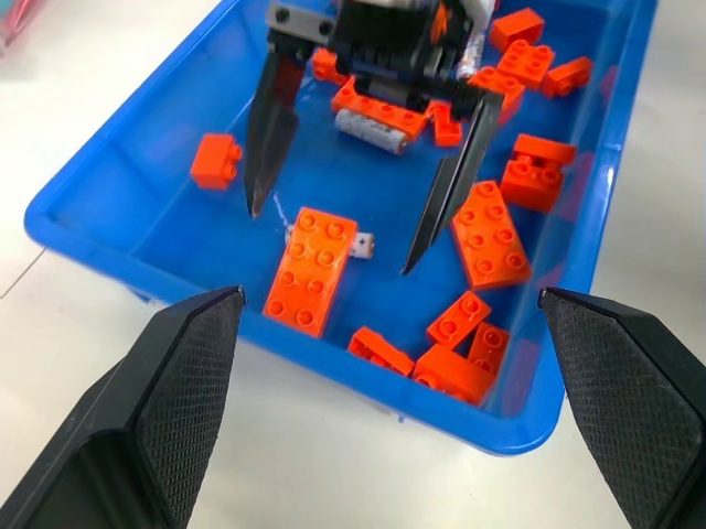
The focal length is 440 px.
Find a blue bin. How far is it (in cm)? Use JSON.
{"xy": [124, 209], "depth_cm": 22.5}
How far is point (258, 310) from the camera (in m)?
0.220
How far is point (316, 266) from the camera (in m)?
0.210
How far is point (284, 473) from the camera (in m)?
0.190
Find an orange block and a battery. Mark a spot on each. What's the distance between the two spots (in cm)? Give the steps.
Orange block: pixel (312, 265), depth ≈ 21.0 cm
Battery: pixel (366, 129), depth ≈ 25.8 cm
Gap in the image plane ≈ 8.5 cm
Depth gap = 25.8 - 21.0 = 4.8 cm
Straight-line distance = √(gap in the image plane² + depth gap²) = √(8.5² + 4.8²) = 9.8 cm
